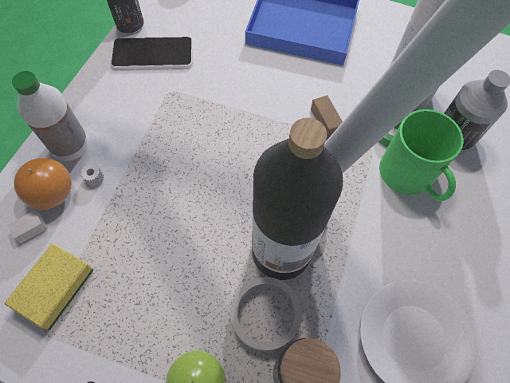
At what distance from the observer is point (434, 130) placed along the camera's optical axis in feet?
2.108

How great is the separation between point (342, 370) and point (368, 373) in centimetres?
3.4

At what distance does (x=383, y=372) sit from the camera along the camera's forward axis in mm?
544

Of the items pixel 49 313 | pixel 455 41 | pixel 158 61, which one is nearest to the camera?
pixel 455 41

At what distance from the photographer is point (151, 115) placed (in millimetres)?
727

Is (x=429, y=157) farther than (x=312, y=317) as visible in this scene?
Yes

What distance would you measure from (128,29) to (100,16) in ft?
3.763

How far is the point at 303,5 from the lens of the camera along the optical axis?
0.841m

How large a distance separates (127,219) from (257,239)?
9.32 inches

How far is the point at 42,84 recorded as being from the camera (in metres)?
0.582

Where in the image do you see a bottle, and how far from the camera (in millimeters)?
(293, 199), 386 millimeters

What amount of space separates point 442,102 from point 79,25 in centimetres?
154.3

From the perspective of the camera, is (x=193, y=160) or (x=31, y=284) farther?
(x=193, y=160)

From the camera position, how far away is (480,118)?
614mm

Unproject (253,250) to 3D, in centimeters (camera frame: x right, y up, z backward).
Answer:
(-0.2, -8.1, -58.0)

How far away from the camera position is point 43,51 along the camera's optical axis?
5.542 feet

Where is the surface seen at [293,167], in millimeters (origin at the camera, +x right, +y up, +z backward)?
(33, 21, -367)

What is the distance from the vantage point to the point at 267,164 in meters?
0.396
